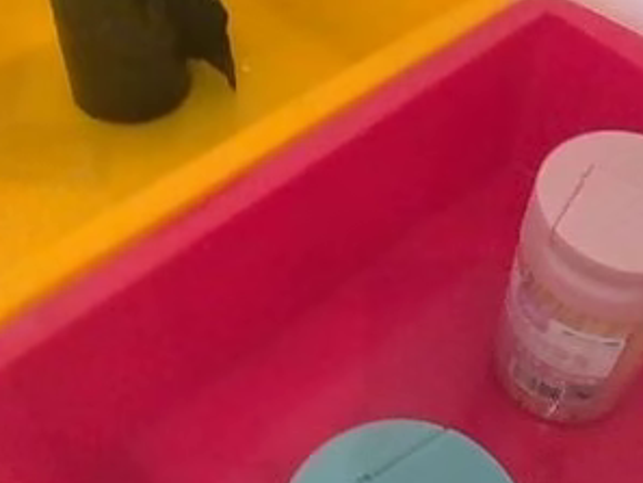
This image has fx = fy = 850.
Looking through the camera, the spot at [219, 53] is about 344mm away.
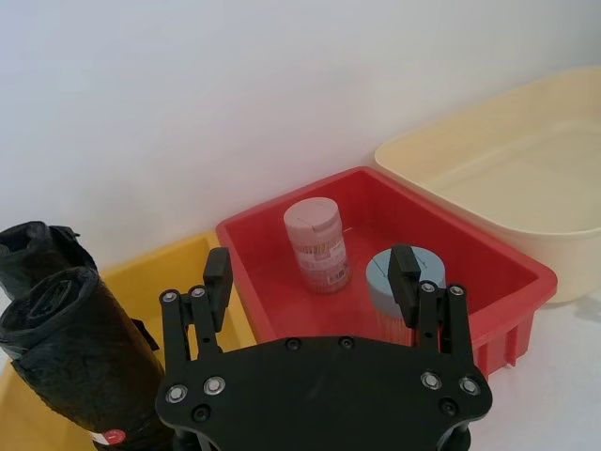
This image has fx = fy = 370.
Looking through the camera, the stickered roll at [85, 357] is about 153mm away.
